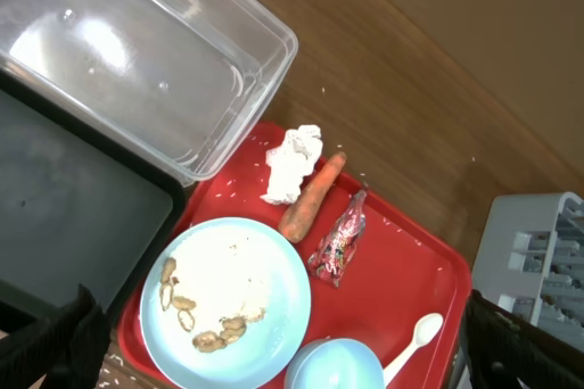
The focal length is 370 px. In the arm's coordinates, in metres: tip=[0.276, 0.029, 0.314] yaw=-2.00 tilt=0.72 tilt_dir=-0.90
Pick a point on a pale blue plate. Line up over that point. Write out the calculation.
Pale blue plate: at (241, 366)
Going straight down, the gripper lands at: (172, 264)
Error right in the picture ≈ 0.078 m
Error up in the picture ≈ -0.110 m
Picture right, in the arm's axes = (cos(yaw), sin(yaw)) = (cos(-2.00), sin(-2.00)) = (-0.416, -0.909)
Picture up, in the arm's axes = (-sin(yaw), cos(yaw)) = (0.909, -0.416)
Move = error right · picture right + error up · picture up = 0.078 · (-0.416, -0.909) + (-0.110) · (0.909, -0.416) = (-0.132, -0.025) m
Goal = tip + move = (0.276, 0.029) + (-0.132, -0.025) = (0.144, 0.004) m
Distance to move = √((-0.132)² + (-0.025)²) = 0.134 m
Lined up before the move (within 0.02 m)? 0.134 ≥ 0.02, so no
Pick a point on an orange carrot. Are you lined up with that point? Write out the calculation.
Orange carrot: at (299, 216)
Going straight down, the gripper lands at: (172, 264)
Error right in the picture ≈ 0.135 m
Error up in the picture ≈ 0.054 m
Picture right, in the arm's axes = (cos(yaw), sin(yaw)) = (cos(-2.00), sin(-2.00)) = (-0.416, -0.909)
Picture up, in the arm's axes = (-sin(yaw), cos(yaw)) = (0.909, -0.416)
Move = error right · picture right + error up · picture up = 0.135 · (-0.416, -0.909) + 0.054 · (0.909, -0.416) = (-0.007, -0.145) m
Goal = tip + move = (0.276, 0.029) + (-0.007, -0.145) = (0.269, -0.116) m
Distance to move = √((-0.007)² + (-0.145)²) = 0.145 m
Lined up (within 0.02 m)? 0.145 ≥ 0.02, so no
